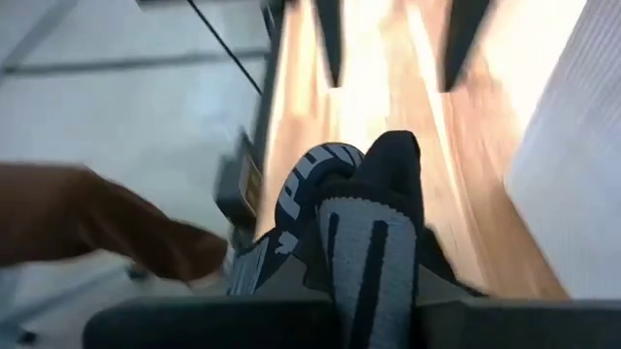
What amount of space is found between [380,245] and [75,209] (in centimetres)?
73.5

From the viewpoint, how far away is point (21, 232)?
21.95 inches

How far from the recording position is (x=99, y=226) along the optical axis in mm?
663

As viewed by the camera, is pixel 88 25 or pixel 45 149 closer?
pixel 45 149

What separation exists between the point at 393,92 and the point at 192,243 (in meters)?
0.69

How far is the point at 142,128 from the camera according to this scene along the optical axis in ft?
4.67

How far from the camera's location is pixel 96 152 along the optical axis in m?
1.37

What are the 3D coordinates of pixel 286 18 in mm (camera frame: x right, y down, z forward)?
(-41, -245, 485)

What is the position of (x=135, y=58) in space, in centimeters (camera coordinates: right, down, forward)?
(-100.0, -66.5, 175.3)

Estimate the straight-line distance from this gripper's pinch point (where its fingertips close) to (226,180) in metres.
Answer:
0.17

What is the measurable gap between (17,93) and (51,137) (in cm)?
52.8

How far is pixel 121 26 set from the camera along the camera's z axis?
1977 millimetres

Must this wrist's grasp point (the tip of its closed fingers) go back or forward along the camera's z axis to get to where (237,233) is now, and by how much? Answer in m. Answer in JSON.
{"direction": "forward", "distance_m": 0.177}

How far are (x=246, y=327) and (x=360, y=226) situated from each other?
3.6 centimetres

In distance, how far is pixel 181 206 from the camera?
1.16 meters

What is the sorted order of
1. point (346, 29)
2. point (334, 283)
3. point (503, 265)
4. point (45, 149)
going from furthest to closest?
point (45, 149), point (346, 29), point (503, 265), point (334, 283)

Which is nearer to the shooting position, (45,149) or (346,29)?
(346,29)

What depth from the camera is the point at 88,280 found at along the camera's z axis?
1002 millimetres

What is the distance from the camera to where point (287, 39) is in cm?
45.4

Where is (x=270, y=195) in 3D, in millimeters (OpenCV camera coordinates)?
(-42, 18, 308)

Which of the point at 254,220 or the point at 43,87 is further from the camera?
the point at 43,87

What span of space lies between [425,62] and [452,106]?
7.9cm

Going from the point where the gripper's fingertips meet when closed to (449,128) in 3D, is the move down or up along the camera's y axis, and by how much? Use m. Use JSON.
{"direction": "up", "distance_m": 0.069}

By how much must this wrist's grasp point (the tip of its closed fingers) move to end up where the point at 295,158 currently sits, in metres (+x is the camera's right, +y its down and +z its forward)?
(-0.029, -0.038, 0.222)

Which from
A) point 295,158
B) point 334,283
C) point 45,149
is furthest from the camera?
point 45,149

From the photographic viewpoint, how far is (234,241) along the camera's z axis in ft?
0.93

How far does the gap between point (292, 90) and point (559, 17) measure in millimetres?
365
